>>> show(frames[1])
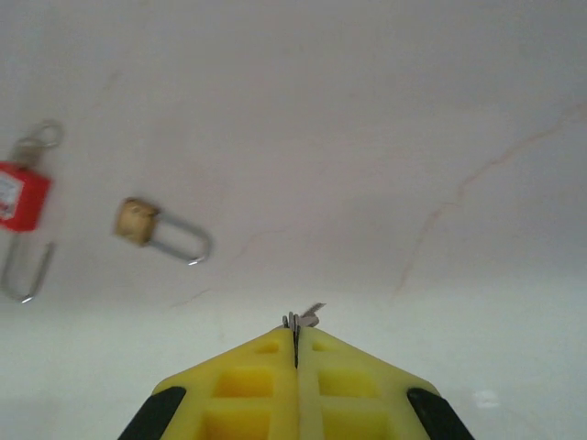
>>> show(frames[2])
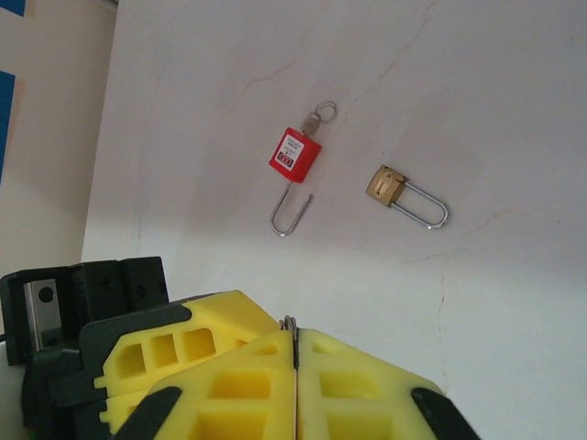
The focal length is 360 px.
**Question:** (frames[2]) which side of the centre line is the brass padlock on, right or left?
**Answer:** Right

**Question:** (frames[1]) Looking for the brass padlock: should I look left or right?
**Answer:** Left

